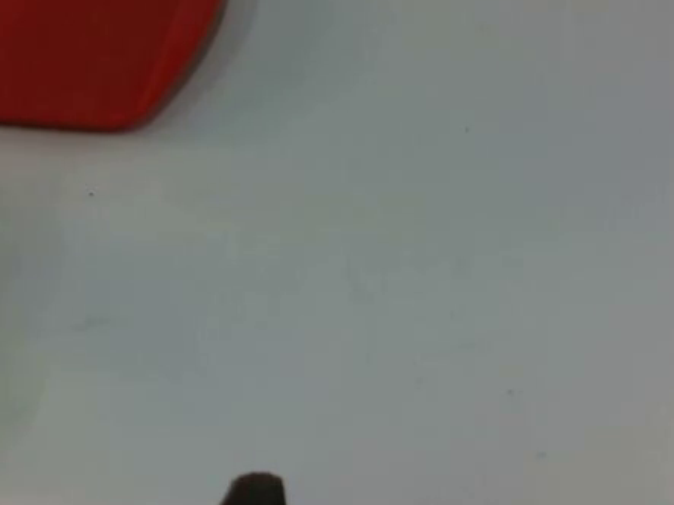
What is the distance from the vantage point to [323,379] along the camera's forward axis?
469 millimetres

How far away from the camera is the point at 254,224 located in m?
0.542

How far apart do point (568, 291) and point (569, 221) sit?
54 mm

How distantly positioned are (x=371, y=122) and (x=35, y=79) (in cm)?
22.9

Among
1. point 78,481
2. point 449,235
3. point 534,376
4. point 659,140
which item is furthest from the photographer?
point 659,140

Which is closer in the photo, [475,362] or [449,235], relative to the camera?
[475,362]

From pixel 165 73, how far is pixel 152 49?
4.3 centimetres

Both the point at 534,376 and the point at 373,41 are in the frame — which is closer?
the point at 534,376

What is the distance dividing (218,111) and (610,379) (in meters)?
0.303

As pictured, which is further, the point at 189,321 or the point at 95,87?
the point at 95,87

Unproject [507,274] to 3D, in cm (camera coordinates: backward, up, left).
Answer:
(-51.4, -1.2, -9.4)

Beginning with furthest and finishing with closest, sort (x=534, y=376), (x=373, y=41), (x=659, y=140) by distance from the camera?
(x=373, y=41) → (x=659, y=140) → (x=534, y=376)

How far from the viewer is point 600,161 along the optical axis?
57.3 cm

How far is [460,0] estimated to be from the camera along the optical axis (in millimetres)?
691

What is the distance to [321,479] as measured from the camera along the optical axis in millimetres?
431

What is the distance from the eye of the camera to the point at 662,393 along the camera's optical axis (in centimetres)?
46.0

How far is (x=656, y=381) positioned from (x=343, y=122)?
25.5 centimetres

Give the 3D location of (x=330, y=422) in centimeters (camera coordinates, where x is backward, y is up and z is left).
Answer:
(-45.1, -8.3, 0.3)

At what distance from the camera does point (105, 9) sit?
683mm

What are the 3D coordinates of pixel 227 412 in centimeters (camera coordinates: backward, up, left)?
(-45.6, -8.0, 5.4)

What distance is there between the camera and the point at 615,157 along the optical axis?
57.6 centimetres

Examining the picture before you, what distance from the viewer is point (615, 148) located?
58.1 centimetres

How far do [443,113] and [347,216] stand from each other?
0.368 feet
